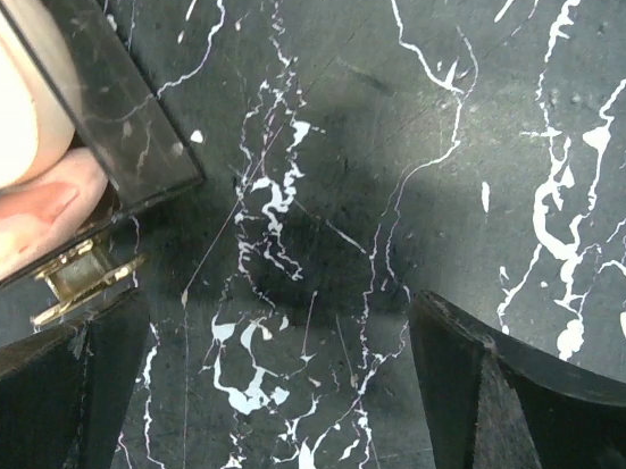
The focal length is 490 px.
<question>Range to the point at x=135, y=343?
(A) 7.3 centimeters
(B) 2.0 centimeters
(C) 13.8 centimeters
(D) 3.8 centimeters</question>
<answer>(C) 13.8 centimeters</answer>
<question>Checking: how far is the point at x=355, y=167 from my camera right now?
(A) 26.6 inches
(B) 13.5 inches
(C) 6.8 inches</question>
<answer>(C) 6.8 inches</answer>
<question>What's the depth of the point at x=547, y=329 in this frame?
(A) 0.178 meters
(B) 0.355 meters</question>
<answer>(A) 0.178 meters</answer>
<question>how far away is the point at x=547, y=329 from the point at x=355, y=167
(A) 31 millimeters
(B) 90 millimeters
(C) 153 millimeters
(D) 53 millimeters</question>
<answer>(B) 90 millimeters</answer>
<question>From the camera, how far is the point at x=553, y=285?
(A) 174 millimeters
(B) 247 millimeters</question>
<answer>(A) 174 millimeters</answer>
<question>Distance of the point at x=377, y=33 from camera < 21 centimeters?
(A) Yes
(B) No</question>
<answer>(A) Yes</answer>
